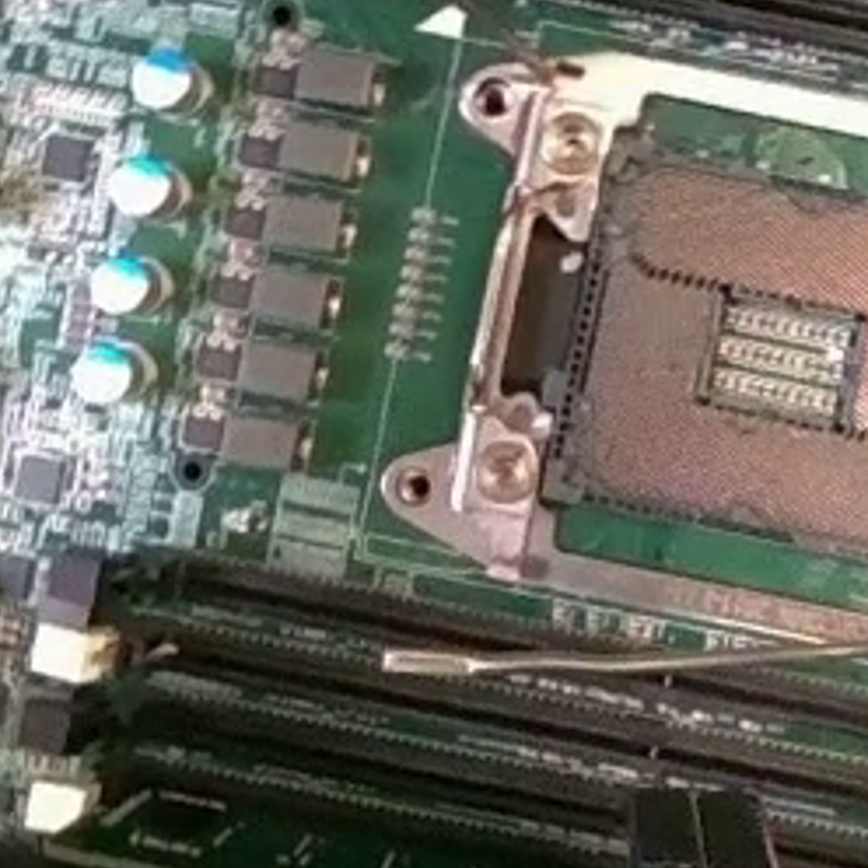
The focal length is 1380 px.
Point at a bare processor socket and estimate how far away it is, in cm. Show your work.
Position in the image: (757, 334)
Opposite edges: (750, 528), (815, 188)
Size in pixels = sqrt((815 - 750)^2 + (528 - 188)^2) = 346 px
True size: about 4.8 cm
Distance from the camera = focal length * true size / size in pixels = 1380 * 4.8 / 346 = 19.1 cm
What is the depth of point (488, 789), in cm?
19.4
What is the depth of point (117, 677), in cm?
18.6
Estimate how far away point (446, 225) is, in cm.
19.6
